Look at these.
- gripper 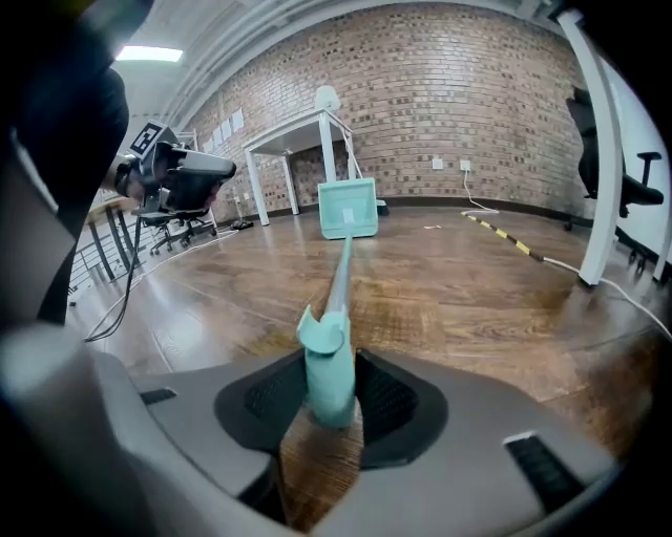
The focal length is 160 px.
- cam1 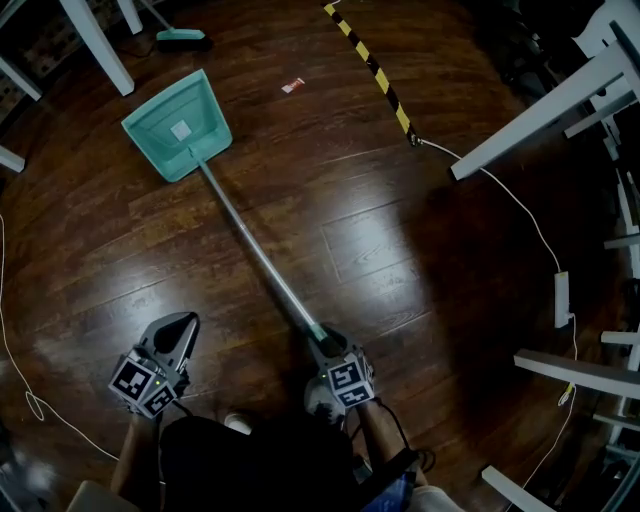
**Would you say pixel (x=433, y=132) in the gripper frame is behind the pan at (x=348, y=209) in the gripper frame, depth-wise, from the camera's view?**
yes

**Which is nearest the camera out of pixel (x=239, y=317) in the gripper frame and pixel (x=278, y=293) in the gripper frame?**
pixel (x=239, y=317) in the gripper frame

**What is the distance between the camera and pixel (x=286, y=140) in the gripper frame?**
1.005 meters

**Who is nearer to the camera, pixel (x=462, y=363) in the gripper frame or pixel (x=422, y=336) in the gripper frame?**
pixel (x=462, y=363) in the gripper frame

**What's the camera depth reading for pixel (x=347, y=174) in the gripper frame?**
1.394 meters

